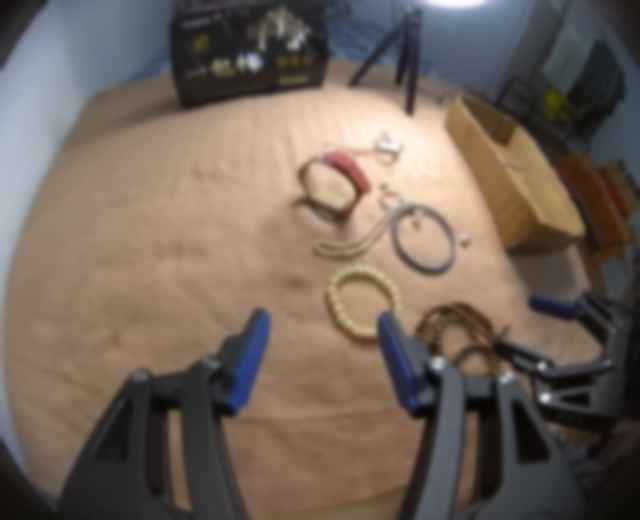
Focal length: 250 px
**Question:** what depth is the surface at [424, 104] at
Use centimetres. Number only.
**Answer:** 38.1

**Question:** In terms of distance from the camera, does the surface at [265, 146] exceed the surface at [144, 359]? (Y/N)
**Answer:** Y.

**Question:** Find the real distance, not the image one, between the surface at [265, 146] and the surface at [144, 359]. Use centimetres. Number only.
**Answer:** 24.7

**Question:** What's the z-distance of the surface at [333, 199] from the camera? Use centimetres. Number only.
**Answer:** 23.2

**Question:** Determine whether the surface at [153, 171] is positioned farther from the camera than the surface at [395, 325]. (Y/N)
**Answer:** Y.

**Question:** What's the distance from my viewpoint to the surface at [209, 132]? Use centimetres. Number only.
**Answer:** 26.3

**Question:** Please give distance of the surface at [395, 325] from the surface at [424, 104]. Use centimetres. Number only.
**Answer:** 45.6

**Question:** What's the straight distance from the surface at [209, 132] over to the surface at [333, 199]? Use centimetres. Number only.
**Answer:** 18.7

